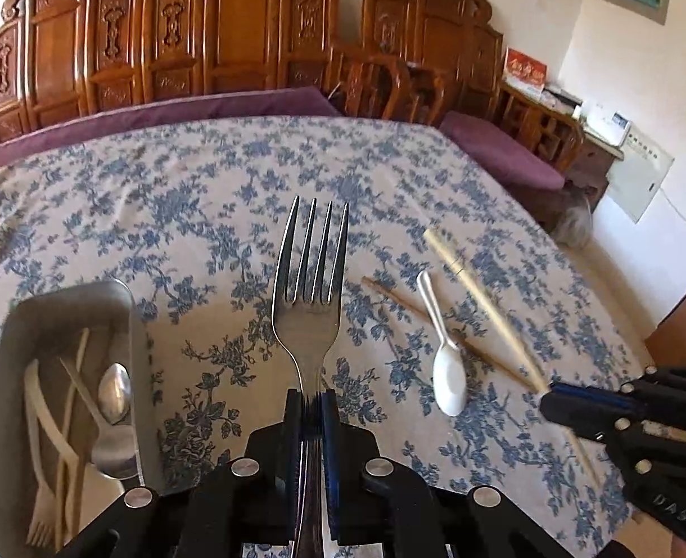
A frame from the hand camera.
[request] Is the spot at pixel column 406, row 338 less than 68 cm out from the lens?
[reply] yes
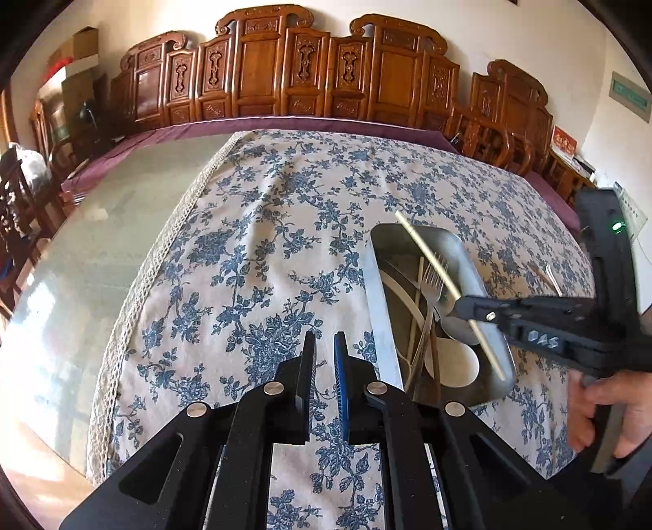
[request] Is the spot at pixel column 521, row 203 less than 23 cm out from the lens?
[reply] no
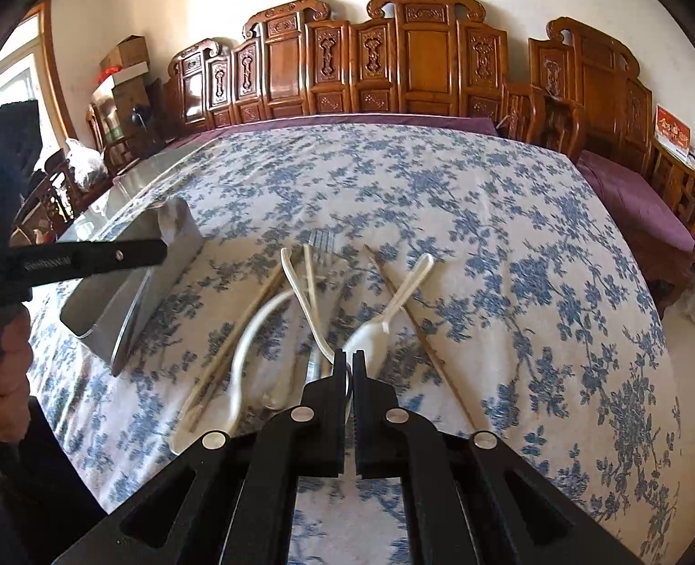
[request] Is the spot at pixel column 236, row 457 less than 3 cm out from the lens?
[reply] no
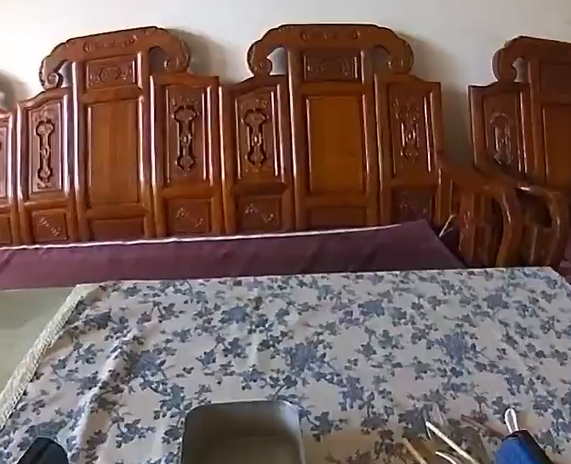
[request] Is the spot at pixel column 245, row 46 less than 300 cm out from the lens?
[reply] yes
